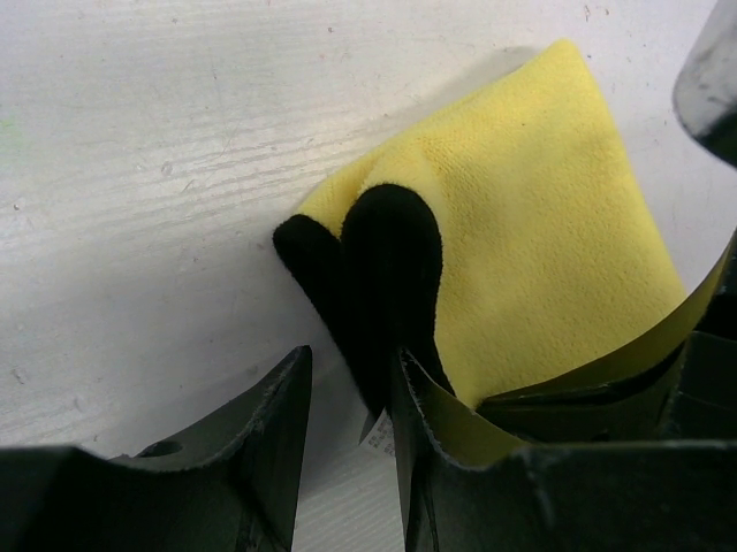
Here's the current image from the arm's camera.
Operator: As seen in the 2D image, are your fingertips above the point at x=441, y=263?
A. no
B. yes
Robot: A
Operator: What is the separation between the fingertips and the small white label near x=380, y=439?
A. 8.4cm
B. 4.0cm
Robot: B
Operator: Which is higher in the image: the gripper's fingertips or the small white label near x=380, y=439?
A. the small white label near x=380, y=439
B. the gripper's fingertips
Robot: B
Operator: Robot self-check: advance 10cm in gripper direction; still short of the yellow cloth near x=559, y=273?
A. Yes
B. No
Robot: B
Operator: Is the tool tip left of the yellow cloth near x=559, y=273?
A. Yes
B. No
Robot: A
